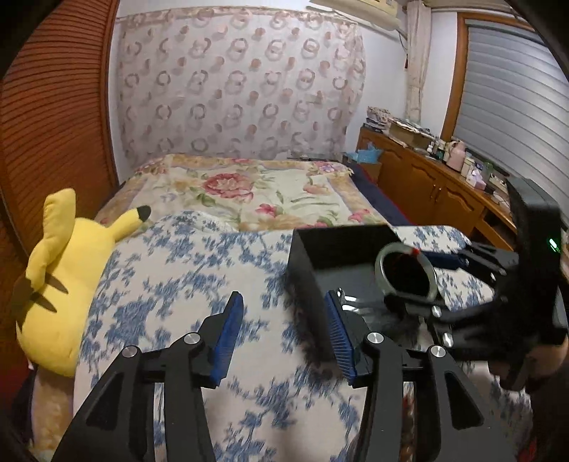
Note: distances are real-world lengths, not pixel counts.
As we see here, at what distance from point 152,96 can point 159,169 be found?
1020 mm

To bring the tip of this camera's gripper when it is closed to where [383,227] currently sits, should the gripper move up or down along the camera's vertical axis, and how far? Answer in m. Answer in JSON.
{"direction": "up", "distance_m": 0.053}

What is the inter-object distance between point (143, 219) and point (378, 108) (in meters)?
2.355

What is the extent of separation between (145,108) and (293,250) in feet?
6.708

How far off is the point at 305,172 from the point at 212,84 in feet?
3.893

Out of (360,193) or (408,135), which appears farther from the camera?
(408,135)

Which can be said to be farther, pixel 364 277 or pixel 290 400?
pixel 364 277

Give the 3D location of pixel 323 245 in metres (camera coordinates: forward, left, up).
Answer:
(0.246, -0.044, -0.004)

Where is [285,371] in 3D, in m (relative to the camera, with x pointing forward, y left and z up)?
(0.167, -0.001, -0.114)

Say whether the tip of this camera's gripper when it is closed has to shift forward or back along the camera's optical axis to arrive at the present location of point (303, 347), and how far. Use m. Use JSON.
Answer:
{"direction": "forward", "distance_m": 0.057}

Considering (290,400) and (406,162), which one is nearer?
(290,400)

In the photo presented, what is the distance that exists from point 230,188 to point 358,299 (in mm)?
905

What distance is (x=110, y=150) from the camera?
808 mm

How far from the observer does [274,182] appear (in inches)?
43.66

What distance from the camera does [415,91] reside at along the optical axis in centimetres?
142.9

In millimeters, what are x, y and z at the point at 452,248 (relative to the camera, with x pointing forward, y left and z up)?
(339, -332, -13)

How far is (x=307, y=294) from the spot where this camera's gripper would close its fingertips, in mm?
77

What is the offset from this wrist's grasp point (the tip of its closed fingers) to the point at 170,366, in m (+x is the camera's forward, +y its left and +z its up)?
(-0.073, 0.038, -0.007)

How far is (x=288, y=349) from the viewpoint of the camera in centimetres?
18.4

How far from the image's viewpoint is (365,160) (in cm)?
174.0

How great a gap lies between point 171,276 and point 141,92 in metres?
2.014

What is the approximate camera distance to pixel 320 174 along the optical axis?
4.111 ft

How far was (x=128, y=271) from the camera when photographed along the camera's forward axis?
221 millimetres

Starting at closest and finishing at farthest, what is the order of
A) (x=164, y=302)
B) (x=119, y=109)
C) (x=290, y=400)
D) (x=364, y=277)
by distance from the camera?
1. (x=290, y=400)
2. (x=164, y=302)
3. (x=364, y=277)
4. (x=119, y=109)

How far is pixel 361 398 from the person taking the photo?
149 mm

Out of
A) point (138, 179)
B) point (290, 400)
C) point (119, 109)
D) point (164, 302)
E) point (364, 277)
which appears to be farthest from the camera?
point (119, 109)

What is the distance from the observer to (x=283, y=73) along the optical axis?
1.502 metres
